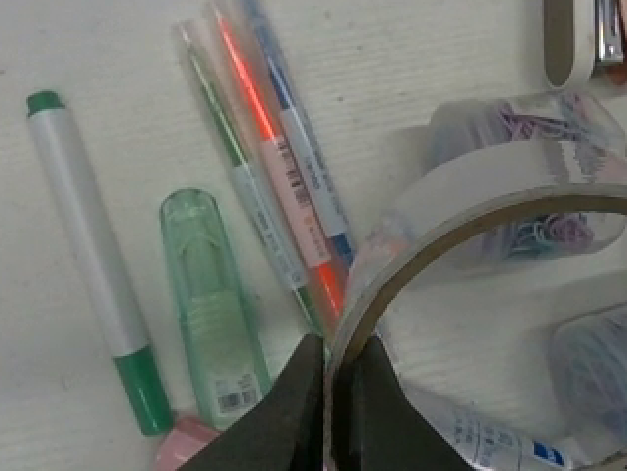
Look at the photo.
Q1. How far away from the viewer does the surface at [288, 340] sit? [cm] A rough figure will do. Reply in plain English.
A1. Roughly 28cm from the viewpoint.

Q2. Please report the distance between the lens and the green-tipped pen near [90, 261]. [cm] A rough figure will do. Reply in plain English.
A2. Around 27cm.

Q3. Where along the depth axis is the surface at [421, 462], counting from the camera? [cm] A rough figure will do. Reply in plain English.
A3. Somewhere near 9cm.

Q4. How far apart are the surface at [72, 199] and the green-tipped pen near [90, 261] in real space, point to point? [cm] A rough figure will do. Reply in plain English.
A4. Straight line: 2cm.

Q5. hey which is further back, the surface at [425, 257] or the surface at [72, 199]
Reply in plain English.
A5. Farther: the surface at [72, 199]

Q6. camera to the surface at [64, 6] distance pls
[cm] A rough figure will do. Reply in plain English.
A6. 27cm or so.

